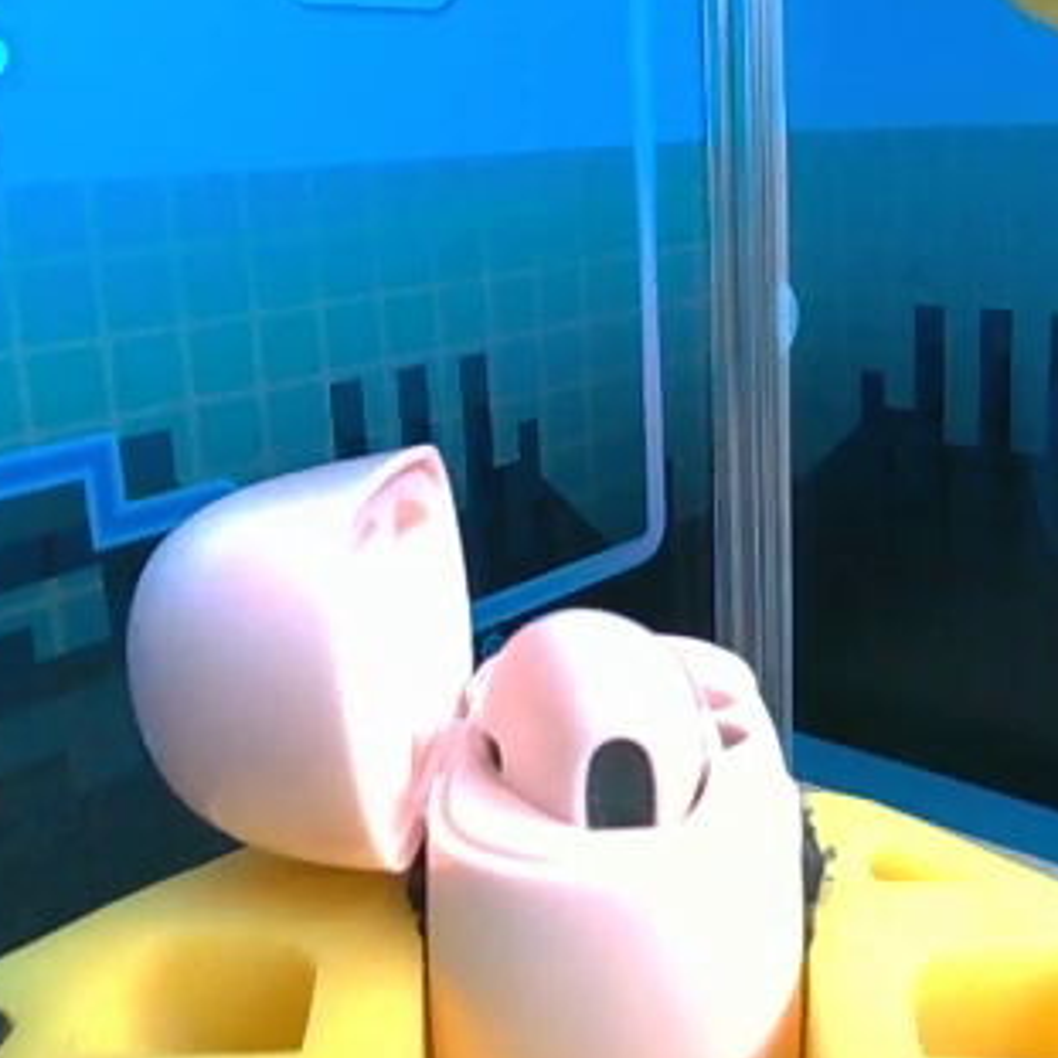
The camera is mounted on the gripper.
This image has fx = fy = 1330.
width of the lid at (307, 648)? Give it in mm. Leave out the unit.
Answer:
20
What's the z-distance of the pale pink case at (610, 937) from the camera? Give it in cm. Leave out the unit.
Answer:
6.6
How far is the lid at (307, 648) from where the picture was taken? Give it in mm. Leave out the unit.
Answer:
71
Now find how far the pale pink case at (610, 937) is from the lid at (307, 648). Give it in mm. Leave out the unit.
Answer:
22
